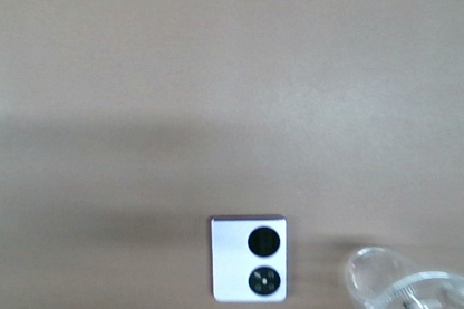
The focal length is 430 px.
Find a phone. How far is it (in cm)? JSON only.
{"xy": [249, 259], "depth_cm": 43.4}
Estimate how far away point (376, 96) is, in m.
0.417
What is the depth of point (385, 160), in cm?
42.3
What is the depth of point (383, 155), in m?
0.423
